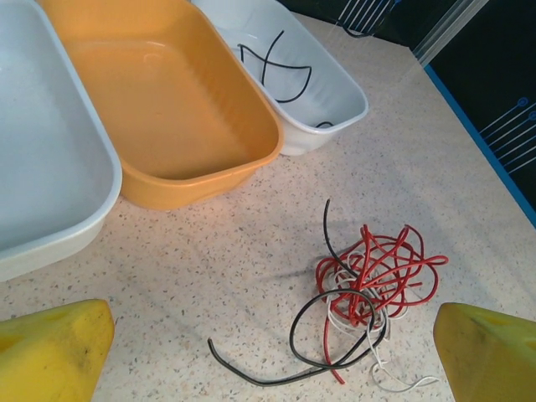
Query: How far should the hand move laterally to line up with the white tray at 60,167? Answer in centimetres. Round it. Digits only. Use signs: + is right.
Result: -18
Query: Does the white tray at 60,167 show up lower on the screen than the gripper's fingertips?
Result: no
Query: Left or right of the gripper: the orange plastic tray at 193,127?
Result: left
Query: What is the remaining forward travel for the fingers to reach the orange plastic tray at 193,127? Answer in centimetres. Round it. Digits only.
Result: 29
